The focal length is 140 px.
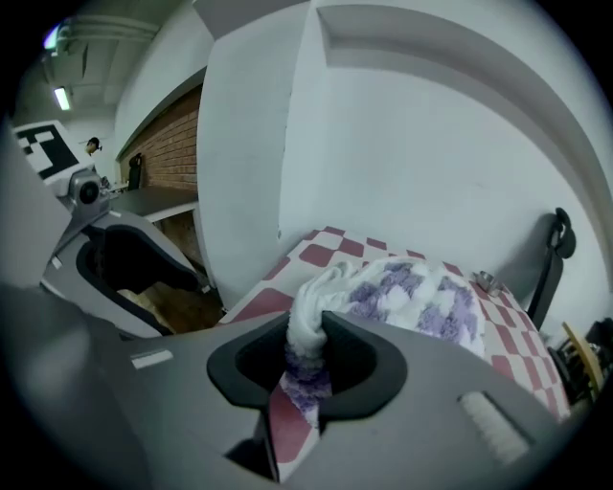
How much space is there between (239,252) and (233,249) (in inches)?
1.51

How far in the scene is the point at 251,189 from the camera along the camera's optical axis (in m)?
0.39

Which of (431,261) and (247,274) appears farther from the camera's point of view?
(247,274)

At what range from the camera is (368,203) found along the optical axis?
1.462 ft

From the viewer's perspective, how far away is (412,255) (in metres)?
0.39

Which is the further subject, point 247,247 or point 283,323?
point 247,247

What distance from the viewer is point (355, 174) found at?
425 millimetres

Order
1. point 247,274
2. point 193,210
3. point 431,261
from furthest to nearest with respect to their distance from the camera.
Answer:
point 193,210 → point 247,274 → point 431,261

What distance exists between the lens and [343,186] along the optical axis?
1.487 ft

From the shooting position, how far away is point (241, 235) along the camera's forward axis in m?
0.48

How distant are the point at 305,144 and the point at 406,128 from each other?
1.025 ft

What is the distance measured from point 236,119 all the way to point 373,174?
1.449 ft

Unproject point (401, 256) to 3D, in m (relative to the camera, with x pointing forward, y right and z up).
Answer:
(0.373, 0.271, -0.041)

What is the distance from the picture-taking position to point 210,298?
104.6 cm

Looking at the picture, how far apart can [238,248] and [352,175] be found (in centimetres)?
48.1

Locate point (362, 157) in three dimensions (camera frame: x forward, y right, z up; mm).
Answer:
(398, 171, 264)

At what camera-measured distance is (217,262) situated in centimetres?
62.8

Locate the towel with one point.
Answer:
(412, 299)
